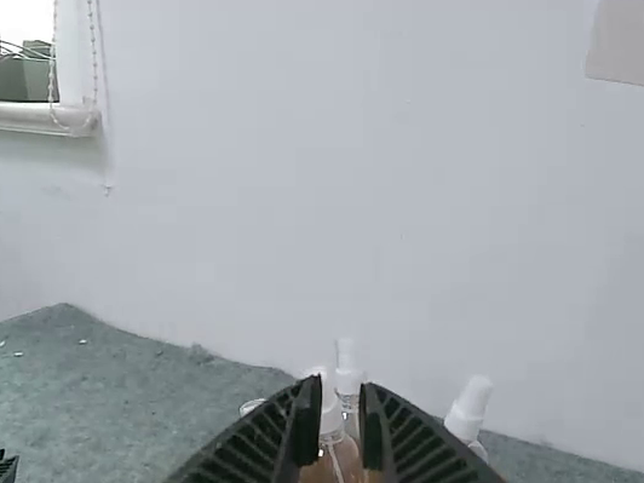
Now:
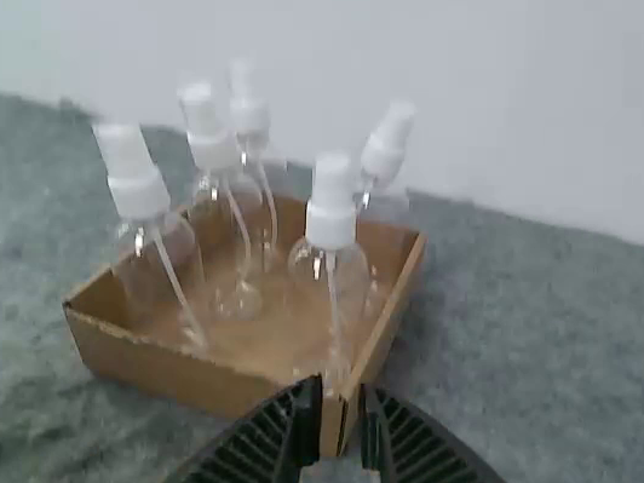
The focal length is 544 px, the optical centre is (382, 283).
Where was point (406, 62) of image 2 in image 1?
[481, 322]
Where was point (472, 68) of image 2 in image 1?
[540, 328]
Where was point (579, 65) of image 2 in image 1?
[637, 329]
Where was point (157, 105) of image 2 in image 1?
[270, 351]
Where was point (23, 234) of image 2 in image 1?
[152, 471]
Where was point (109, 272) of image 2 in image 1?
out of view
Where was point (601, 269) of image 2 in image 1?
out of view
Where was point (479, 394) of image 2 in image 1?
out of view
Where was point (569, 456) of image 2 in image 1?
out of view
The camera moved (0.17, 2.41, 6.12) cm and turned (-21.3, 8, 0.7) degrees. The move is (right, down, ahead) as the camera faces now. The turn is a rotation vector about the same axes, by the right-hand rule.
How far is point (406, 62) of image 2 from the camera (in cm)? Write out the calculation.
Same point in image 1: (481, 322)
Lens distortion: small
Corrected for the turn = (481, 322) rotated by (21.3, -8, -0.7) degrees = (405, 114)
Shift in y = 114 - 62 = 52 px
Pixels from centre = 114 - 283 = -169 px
Depth = (focal length * move down - pixels from centre * move ahead) / shift = (544 * 2.41 - (-169) * 6.12) / 52 = (1311.04 - (-1034.28)) / 52 = 2345.32 / 52 = 45.1 cm
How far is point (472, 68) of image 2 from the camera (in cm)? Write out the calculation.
Same point in image 1: (540, 328)
Lens distortion: small
Corrected for the turn = (540, 328) rotated by (21.3, -8, -0.7) degrees = (463, 121)
Shift in y = 121 - 68 = 53 px
Pixels from centre = 121 - 283 = -162 px
Depth = (focal length * move down - pixels from centre * move ahead) / shift = (544 * 2.41 - (-162) * 6.12) / 53 = (1311.04 - (-991.44)) / 53 = 2302.48 / 53 = 43.4 cm
